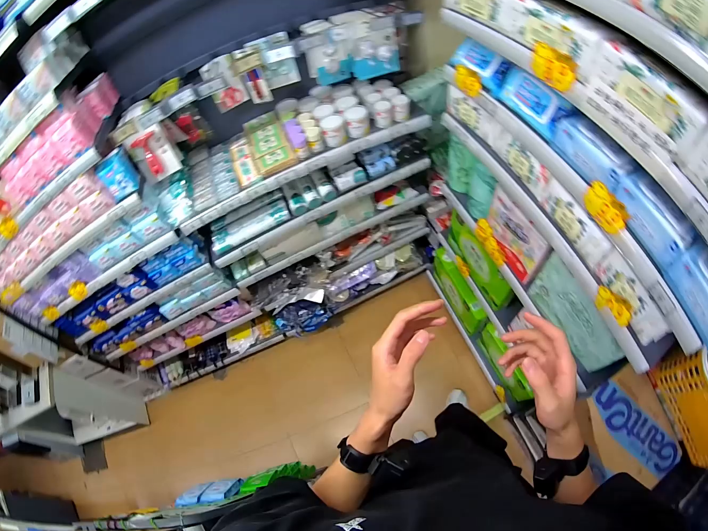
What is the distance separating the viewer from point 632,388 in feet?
2.077

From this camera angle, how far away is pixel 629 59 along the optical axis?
0.895 feet

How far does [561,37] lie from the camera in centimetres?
36.3

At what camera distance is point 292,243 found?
1268 mm

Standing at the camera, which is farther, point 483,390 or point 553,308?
point 483,390

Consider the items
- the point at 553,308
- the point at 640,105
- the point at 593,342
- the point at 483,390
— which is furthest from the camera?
the point at 483,390

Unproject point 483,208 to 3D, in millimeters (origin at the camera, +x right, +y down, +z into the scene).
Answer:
(419, -185, 1008)

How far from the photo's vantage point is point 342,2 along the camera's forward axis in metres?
0.759

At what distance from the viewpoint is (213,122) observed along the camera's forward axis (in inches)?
37.13

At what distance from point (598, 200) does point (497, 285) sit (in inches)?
27.54

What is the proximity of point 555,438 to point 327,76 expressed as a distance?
1054mm

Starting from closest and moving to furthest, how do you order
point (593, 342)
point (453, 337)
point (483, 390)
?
point (593, 342), point (483, 390), point (453, 337)

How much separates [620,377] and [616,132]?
0.679 metres

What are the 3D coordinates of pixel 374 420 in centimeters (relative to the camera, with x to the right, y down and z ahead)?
(2.2, 18.9, 37.0)

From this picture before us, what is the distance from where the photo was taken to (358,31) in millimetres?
722

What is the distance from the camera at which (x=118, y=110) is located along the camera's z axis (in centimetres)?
72.5

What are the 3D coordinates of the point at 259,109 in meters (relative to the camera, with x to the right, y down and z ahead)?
(-0.342, -0.544, 1.039)

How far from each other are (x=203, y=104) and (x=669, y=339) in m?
1.395

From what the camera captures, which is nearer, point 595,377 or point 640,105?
point 640,105

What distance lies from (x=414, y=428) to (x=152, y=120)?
168.0 cm

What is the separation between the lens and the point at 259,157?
0.970 m

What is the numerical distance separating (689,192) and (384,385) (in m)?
0.498

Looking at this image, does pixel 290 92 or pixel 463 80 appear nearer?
pixel 463 80
